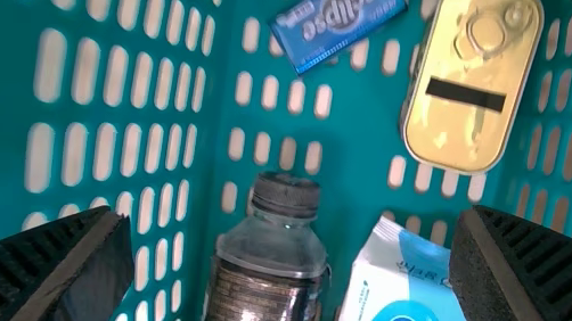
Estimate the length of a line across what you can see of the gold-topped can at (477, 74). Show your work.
Actual size ≈ 5.9 cm
Edges: (417, 56), (522, 89)
Size in the image = √((522 − 417)² + (89 − 56)²) = 110 px
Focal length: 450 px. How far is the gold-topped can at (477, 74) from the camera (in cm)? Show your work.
Depth = focal length × actual size / size in the image = 450 × 5.9 / 110 = 24.1 cm
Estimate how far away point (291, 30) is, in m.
0.263
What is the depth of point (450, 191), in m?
0.296
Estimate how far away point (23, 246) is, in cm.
9.2
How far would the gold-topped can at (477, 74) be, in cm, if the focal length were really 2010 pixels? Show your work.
Depth = focal length × actual size / size in the image = 2010 × 5.9 / 110 = 107.8 cm
